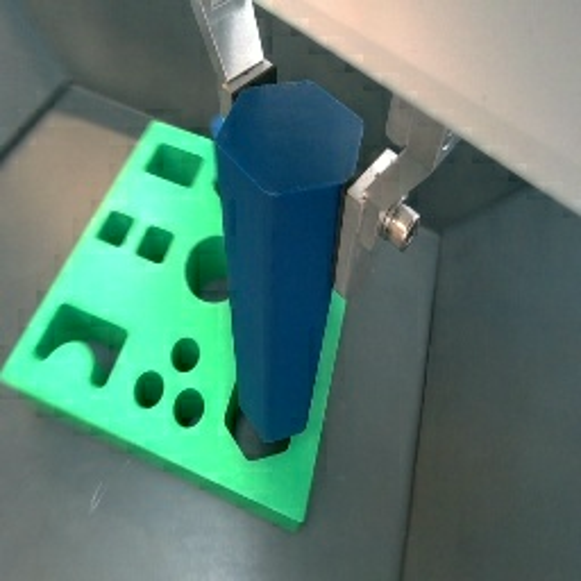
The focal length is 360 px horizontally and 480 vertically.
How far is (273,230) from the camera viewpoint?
0.390 ft

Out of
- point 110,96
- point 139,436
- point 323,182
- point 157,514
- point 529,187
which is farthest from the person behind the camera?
point 110,96

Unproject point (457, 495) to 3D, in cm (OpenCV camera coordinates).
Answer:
(12.7, 11.3, 25.8)

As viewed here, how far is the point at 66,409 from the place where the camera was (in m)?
0.247

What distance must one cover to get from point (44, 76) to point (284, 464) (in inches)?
18.36

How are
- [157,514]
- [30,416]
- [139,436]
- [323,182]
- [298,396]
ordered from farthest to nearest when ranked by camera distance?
1. [30,416]
2. [157,514]
3. [139,436]
4. [298,396]
5. [323,182]

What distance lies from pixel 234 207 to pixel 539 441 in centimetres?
24.0

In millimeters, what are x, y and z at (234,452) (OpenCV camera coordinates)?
(-34, 84, 243)

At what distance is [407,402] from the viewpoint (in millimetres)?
318

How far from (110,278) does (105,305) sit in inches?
0.77

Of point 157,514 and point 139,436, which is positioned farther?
point 157,514

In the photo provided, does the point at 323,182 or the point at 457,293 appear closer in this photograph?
the point at 323,182

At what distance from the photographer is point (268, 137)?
4.90 inches

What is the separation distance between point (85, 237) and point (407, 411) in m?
0.306

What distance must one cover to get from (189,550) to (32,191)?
1.088ft

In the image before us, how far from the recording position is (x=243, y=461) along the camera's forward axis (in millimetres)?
241

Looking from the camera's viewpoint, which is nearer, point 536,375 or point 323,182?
point 323,182

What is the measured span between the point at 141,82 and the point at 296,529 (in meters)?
0.409

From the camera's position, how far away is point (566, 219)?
297 mm

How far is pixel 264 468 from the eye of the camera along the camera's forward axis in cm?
24.0

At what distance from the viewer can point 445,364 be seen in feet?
1.035

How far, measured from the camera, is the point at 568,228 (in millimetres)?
292

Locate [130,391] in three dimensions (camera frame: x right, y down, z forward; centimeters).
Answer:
(-11.1, 5.5, 25.5)
